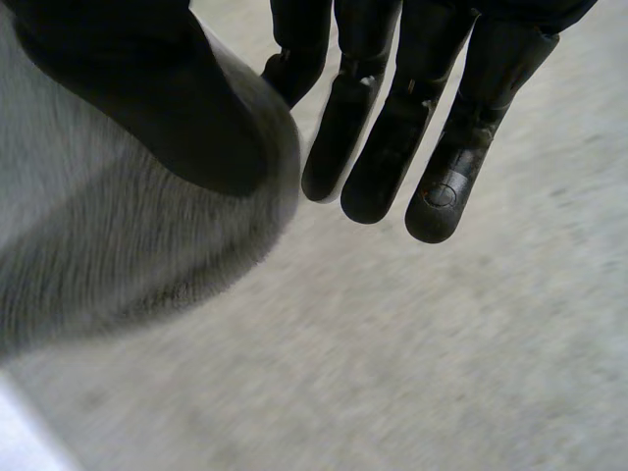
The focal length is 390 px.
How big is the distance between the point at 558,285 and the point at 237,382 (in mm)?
539

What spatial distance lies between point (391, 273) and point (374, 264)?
3.0 centimetres

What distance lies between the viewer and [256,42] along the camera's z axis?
673 millimetres

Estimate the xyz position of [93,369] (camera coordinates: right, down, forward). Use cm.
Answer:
(-31.0, 19.6, 54.7)

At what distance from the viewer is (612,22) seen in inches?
28.04

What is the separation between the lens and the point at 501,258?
636 millimetres

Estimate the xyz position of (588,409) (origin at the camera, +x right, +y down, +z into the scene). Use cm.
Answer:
(44.1, 28.2, 60.9)

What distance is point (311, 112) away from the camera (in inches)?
25.58

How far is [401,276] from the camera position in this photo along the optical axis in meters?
0.618

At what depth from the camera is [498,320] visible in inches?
24.38

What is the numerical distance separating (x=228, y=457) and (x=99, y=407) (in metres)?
0.194

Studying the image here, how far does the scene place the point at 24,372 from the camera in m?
0.539

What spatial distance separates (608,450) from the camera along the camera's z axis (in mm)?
601

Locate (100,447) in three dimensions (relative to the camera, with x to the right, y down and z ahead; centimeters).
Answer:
(-29.1, 29.9, 53.0)

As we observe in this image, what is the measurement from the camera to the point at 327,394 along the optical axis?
57.3 cm

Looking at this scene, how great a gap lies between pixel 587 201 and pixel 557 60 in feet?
0.874

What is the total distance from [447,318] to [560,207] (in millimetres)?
280

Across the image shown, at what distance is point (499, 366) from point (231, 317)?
428 millimetres
